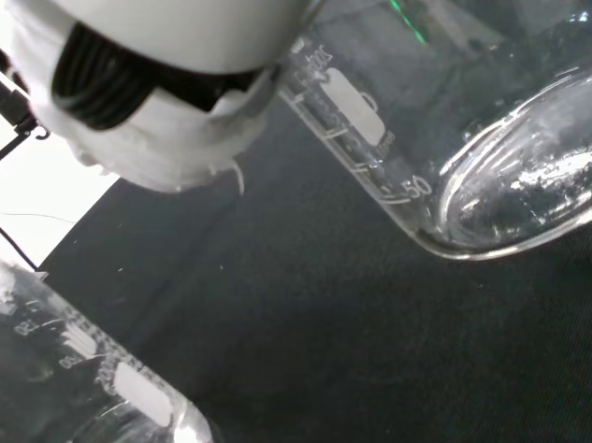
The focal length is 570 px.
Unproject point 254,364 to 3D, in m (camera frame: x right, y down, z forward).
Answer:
(-0.014, 0.047, 0.189)

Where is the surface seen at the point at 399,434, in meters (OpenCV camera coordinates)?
(0.024, 0.050, 0.135)

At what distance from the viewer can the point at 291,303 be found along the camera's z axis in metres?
0.202

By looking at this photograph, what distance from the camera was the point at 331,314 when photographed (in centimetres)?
18.4

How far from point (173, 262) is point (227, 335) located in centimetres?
9.5

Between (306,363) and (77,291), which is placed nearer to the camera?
(306,363)

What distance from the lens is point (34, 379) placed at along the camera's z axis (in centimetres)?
13.5

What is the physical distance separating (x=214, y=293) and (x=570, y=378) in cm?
15.4

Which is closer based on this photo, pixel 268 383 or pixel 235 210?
pixel 268 383

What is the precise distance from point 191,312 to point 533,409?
15.6 cm

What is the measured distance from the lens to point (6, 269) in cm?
14.2

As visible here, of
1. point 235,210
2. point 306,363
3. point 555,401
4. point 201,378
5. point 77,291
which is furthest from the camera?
point 77,291

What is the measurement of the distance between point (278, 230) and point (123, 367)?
0.111 metres

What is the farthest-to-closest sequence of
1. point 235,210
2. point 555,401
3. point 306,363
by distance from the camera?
point 235,210
point 306,363
point 555,401

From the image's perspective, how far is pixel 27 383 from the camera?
135 millimetres

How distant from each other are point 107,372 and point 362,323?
0.238ft

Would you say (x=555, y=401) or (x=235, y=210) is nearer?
(x=555, y=401)

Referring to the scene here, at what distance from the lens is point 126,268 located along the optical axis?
0.333 m

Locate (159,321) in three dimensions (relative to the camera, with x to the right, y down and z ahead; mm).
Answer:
(-61, 45, 256)

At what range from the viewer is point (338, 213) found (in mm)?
229

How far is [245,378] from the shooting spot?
18.7 cm

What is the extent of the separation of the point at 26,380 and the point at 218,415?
66 millimetres

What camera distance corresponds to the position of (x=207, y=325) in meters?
0.227
